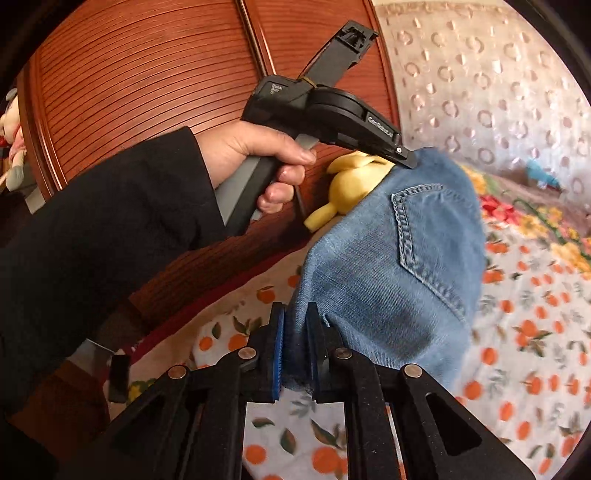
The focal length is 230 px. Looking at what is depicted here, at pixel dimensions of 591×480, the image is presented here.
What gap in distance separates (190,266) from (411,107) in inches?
86.87

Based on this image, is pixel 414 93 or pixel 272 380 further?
pixel 414 93

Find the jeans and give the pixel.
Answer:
[391, 266]

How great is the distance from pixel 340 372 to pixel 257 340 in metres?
0.037

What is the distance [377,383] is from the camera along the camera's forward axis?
6.2 cm

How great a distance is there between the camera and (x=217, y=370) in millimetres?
71

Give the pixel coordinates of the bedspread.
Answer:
(524,332)

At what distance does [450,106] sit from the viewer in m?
1.298

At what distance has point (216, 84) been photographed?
1.578ft

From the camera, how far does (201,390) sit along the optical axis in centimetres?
6.4

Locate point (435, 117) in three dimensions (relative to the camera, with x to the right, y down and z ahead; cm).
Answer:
(127.5, -119.3, 148.7)

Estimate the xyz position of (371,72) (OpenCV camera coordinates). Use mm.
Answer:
(361, -824, 764)

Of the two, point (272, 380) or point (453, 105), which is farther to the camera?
point (453, 105)

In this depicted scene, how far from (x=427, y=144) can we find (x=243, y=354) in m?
2.350

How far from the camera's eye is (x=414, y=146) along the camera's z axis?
185.1 cm

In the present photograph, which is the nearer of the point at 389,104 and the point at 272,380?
the point at 272,380

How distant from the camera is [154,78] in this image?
1.230ft

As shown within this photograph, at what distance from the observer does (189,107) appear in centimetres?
46.9

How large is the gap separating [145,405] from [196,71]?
2.260ft

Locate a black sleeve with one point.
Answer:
(110, 236)
